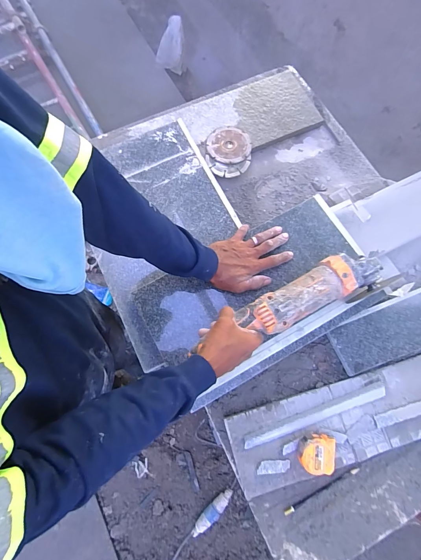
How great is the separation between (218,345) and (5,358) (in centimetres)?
25.6

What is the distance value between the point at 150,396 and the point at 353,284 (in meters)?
0.36

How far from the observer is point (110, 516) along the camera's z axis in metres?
1.10

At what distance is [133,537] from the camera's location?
1084 millimetres

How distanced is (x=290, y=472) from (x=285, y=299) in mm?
298

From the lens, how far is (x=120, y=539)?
42.52 inches

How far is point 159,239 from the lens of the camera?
0.43m

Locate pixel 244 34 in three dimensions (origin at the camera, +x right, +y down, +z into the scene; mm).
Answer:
(193, -1381, 1649)

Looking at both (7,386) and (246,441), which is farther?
(246,441)

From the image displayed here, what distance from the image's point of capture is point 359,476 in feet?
1.67

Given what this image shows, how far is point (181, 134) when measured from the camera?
686mm

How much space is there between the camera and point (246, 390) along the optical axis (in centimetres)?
56.2

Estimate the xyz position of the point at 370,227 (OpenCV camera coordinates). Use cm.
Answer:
(32.9, -10.8, 60.6)

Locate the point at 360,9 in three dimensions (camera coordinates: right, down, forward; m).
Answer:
(0.520, -0.940, 1.017)

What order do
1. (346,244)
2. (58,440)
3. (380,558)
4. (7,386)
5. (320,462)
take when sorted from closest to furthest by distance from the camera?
(7,386), (58,440), (320,462), (346,244), (380,558)

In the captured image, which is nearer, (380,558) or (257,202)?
(257,202)

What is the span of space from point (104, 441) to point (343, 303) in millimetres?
445

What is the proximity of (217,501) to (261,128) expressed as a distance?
1.27 m

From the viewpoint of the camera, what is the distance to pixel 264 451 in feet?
1.68

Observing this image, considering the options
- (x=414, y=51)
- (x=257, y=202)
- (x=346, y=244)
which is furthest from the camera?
(x=414, y=51)

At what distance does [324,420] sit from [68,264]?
0.49 m

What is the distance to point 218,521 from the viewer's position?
3.563 ft

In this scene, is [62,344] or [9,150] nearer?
[9,150]
